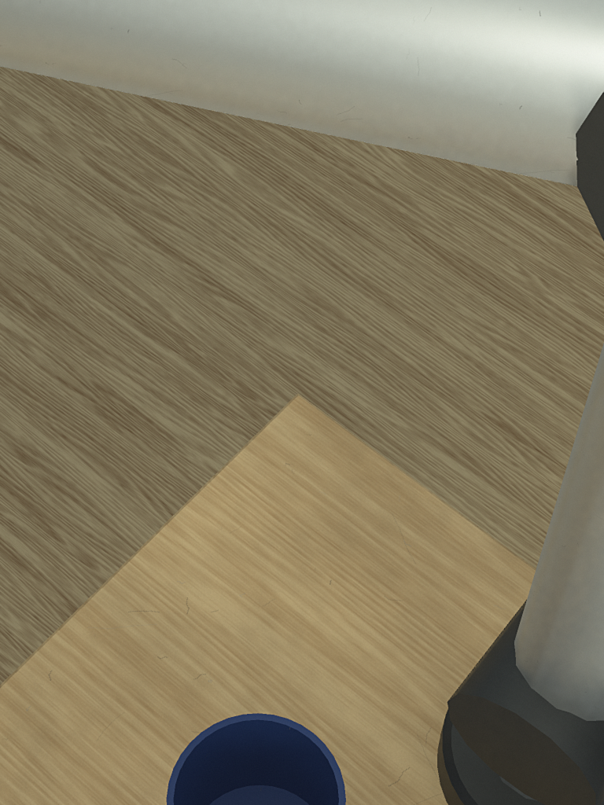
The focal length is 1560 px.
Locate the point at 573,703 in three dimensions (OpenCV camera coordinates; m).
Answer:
(0.108, 0.120, 0.622)

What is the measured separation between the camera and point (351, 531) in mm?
838

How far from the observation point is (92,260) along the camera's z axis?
2.035 meters

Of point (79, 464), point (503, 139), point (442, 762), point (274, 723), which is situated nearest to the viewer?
point (503, 139)

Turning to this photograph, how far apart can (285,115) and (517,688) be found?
31.9cm

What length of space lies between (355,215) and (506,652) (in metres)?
1.466

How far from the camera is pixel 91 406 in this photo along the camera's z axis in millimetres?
1919

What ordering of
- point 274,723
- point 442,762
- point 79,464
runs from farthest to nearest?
point 79,464, point 442,762, point 274,723

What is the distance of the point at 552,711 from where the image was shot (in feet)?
2.069

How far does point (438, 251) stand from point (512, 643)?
56.12 inches

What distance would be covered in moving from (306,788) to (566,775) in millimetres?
148

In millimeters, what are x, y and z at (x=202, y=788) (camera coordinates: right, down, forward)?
(-46, 180, 728)

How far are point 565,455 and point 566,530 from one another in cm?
137.6

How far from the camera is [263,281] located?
2.021 meters

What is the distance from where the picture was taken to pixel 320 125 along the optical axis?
1.305 ft

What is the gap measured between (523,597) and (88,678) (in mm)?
229

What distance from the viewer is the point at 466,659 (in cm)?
80.1

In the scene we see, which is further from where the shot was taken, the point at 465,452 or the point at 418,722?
the point at 465,452

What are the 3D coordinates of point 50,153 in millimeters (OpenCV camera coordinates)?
(-342, -339, 2128)

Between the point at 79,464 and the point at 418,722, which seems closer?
the point at 418,722

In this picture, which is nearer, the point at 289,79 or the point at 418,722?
the point at 289,79

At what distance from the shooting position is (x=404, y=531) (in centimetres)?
83.9

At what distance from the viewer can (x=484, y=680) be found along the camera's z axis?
651mm
